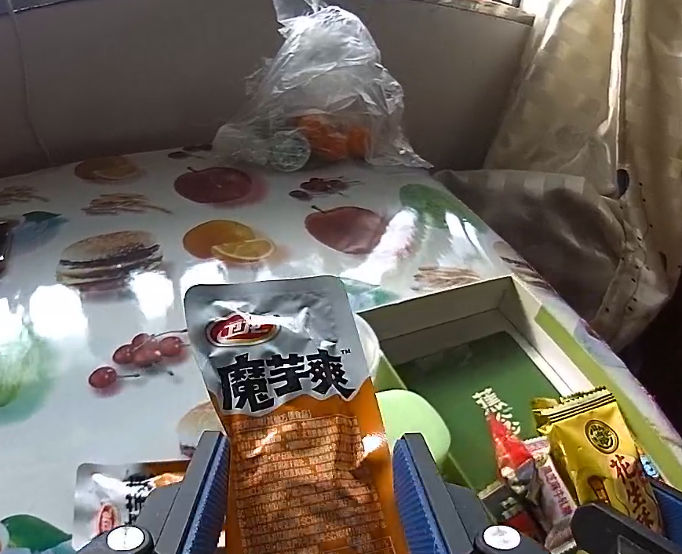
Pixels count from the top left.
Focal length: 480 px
The photo places the spot at <599, 300> at a depth of 646 mm.
From the viewpoint of this photo, the spot at <200, 321> is 142 mm away.
The depth at the spot at <24, 273> is 345 mm.
The estimated depth of the spot at <293, 49> from the camera is 452 mm.
The distance between the lens and the spot at <329, 316> is 151 mm.
From the look of it, the spot at <477, 334> is 356 mm from the camera.
Measured in 3D, the distance from the spot at <599, 300> to the spot at <329, 316> is 629 mm.
The Euclidean distance from the spot at <200, 321> to the spot at <477, 334> measures 261 mm.
